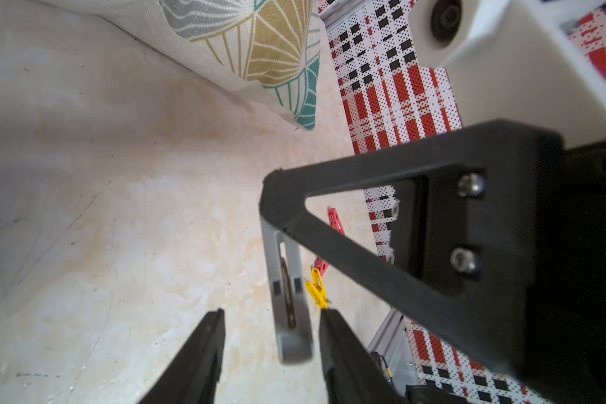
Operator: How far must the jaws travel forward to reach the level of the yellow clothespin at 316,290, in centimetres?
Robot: 18.5 centimetres
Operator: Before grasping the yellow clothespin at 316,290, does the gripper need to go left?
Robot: no
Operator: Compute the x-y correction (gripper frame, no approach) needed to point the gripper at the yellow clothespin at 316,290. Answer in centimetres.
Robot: right by 6.5 centimetres, then down by 19.5 centimetres
